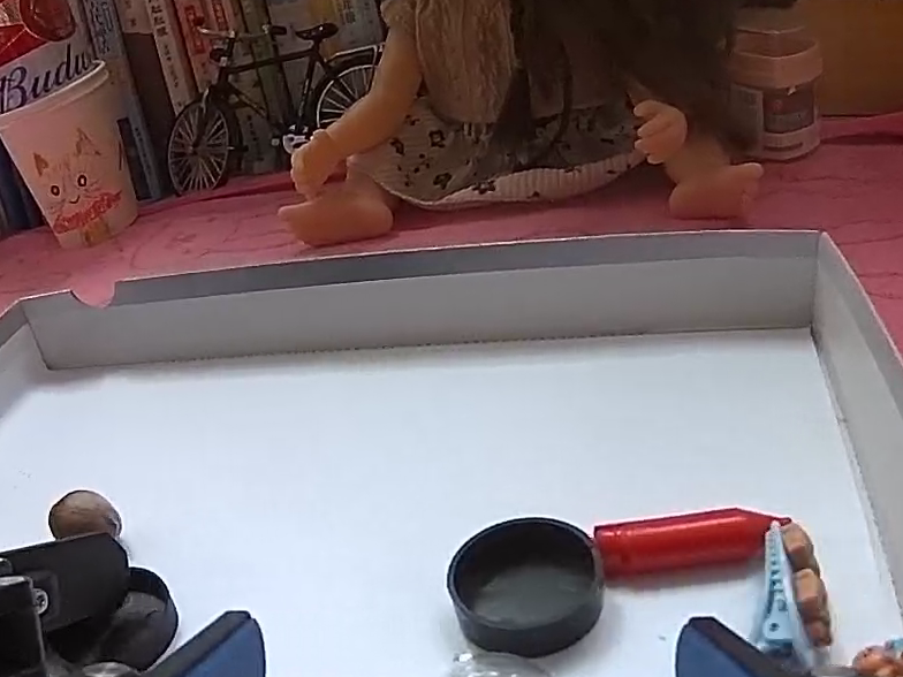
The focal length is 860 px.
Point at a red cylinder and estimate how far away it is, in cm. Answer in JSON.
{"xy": [680, 544], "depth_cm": 18.7}
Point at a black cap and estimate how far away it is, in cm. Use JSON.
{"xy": [526, 587], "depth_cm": 18.8}
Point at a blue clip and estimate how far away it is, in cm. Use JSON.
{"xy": [778, 599], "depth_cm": 16.4}
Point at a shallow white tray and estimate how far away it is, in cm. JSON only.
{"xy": [432, 265], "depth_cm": 27.9}
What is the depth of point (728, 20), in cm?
34.4
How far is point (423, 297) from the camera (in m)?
0.281
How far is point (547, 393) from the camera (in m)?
0.255
